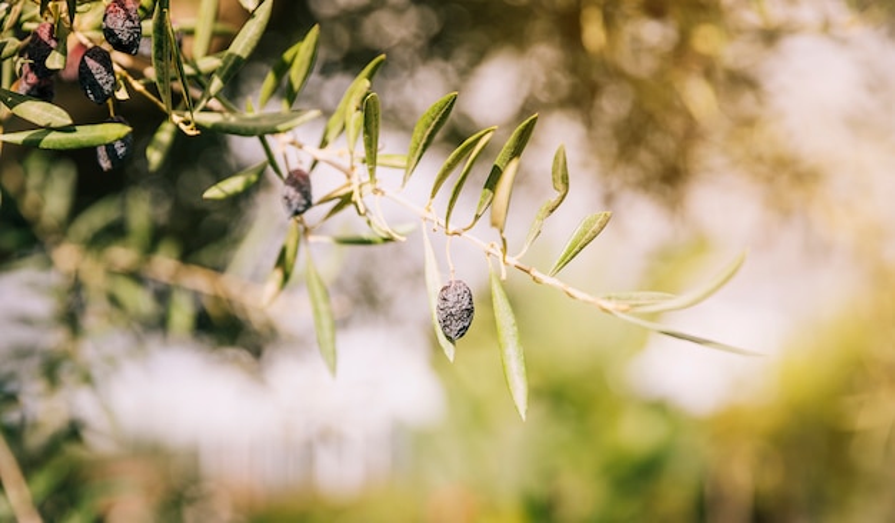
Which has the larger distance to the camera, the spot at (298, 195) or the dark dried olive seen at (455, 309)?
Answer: That's the spot at (298, 195).
